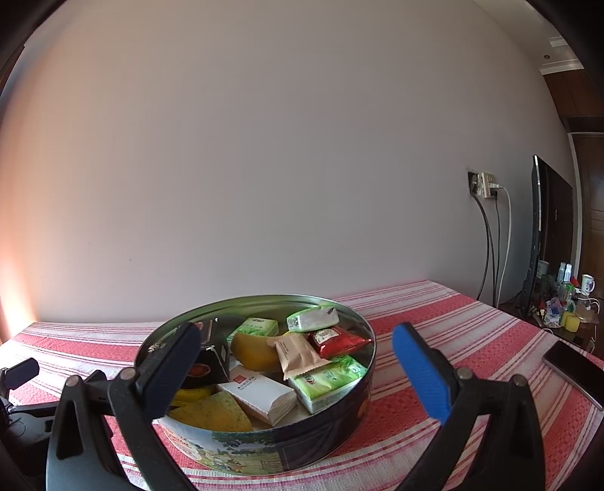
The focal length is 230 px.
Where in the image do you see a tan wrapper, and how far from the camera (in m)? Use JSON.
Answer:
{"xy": [298, 355], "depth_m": 0.217}

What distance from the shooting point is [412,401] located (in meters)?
0.179

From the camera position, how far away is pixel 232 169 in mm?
395

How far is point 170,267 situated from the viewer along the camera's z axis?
40.7cm

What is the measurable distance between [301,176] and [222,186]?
15.0cm

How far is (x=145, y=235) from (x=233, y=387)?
0.347 metres

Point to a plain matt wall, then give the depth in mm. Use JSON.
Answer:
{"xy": [264, 170], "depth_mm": 407}

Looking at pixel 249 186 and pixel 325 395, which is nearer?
pixel 325 395

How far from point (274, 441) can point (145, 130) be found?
1.715 feet

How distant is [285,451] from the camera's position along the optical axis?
11.1 cm

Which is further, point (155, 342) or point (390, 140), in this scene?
point (390, 140)

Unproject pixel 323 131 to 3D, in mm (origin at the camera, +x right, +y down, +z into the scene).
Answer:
(57, -252, 411)

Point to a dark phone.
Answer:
(574, 370)

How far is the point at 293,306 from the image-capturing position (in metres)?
0.339

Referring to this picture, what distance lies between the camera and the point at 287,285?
0.458 m

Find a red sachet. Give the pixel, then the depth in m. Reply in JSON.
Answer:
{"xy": [336, 338], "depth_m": 0.230}

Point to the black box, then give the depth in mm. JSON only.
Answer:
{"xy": [211, 363], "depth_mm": 188}

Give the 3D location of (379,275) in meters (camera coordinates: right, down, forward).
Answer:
(0.190, 0.038, 0.497)

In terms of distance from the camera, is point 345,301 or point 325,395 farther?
point 345,301

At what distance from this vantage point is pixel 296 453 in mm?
116

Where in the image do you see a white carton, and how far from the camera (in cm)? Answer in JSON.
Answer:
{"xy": [261, 393], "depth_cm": 18.5}

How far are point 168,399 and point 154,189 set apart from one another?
42.3cm

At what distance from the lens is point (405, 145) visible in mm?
450
